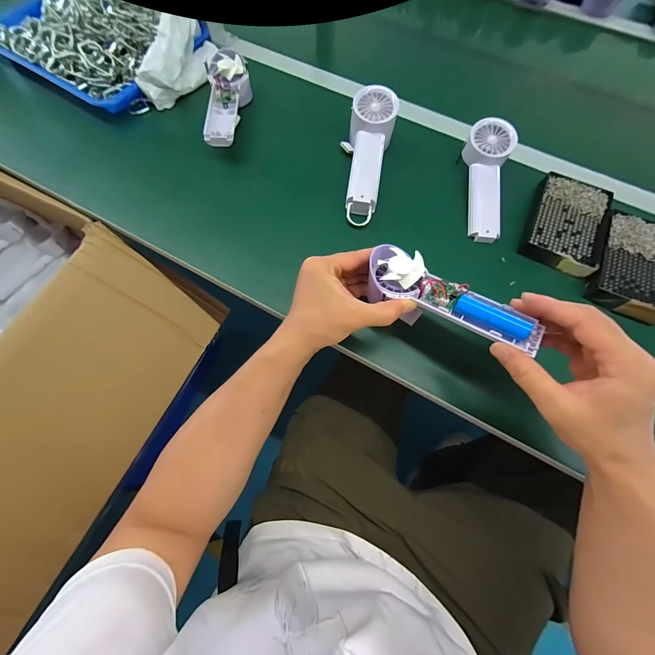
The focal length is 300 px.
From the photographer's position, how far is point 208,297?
48.9 centimetres

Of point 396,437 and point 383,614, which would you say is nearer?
point 383,614

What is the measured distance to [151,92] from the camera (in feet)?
1.552

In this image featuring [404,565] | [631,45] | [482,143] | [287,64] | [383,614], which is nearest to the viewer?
[383,614]

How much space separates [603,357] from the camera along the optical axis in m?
0.227

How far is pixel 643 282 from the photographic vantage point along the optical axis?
1.252 ft

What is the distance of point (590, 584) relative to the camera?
274 millimetres

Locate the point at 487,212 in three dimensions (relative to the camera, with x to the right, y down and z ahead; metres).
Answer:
(0.216, -0.155, 0.409)

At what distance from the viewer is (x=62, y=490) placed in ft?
1.545

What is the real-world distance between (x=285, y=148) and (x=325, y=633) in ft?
1.993

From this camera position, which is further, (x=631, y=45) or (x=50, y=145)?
(x=631, y=45)

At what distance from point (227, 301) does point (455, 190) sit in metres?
0.393

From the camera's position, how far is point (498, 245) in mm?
410

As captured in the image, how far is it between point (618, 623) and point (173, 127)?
0.789m

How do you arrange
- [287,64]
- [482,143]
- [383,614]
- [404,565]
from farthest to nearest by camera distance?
[287,64] > [482,143] > [404,565] > [383,614]

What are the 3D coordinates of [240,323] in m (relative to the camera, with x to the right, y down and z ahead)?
(-0.147, -0.007, 0.509)

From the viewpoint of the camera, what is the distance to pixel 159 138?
482mm

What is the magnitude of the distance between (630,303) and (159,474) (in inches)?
22.15

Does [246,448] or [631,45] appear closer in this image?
[246,448]

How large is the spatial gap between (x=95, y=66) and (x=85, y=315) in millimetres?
413

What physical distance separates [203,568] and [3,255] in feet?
2.190

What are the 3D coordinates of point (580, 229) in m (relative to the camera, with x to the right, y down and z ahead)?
(0.339, -0.132, 0.407)

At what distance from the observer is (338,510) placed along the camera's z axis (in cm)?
41.5
